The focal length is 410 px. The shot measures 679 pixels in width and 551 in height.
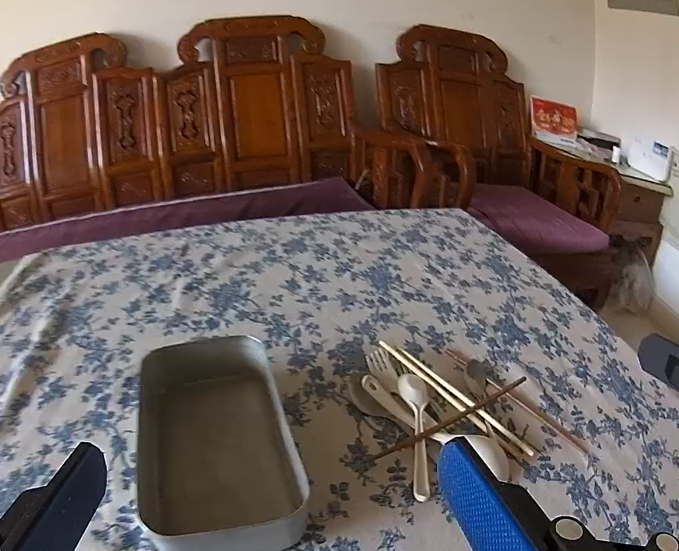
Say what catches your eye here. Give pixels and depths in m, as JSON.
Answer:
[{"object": "empty metal tin", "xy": [218, 441], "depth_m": 0.341}, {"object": "tabletop", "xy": [406, 288], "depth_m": 0.605}]

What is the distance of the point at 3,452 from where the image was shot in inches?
11.13

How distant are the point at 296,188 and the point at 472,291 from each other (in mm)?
898

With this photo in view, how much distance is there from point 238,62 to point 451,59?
2.726ft

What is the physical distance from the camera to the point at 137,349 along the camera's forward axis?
1.472 ft

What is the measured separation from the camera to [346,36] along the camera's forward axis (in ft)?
4.557

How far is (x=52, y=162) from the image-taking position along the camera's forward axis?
1185 millimetres

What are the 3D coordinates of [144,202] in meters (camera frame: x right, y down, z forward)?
(-0.676, -0.277, 1.321)

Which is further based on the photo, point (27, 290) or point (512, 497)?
point (27, 290)

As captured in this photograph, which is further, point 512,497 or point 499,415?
point 499,415

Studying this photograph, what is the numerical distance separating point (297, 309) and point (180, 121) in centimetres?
107.1

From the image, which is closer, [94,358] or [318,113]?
[94,358]

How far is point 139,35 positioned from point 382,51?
0.906m

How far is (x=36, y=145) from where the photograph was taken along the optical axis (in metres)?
1.150

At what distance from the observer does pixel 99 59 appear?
1.150 m

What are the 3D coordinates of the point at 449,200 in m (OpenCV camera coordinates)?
(0.320, -0.220, 1.148)

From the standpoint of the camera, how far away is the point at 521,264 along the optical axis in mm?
712

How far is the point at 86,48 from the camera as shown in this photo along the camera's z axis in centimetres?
110.2
